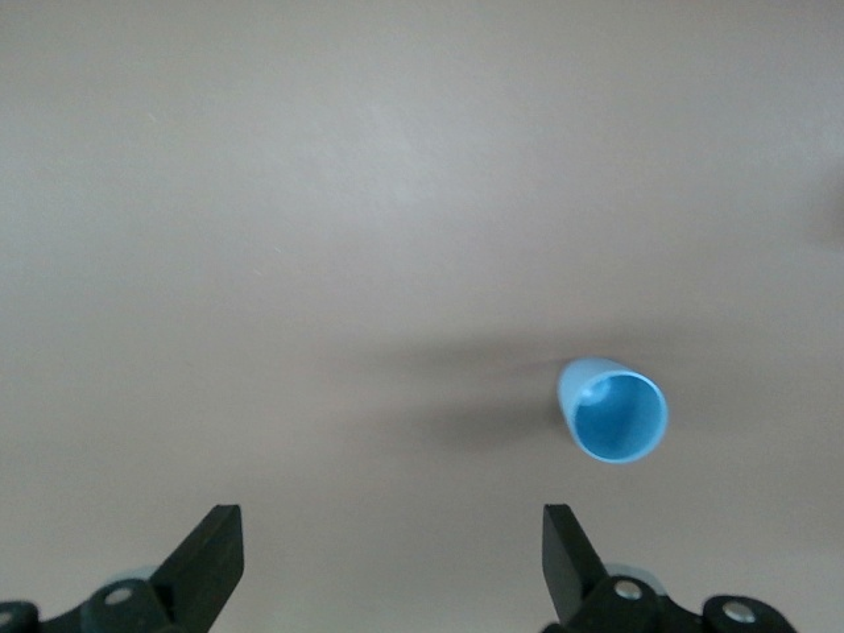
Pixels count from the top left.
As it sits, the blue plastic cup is nine centimetres tall.
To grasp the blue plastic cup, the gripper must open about ten centimetres.
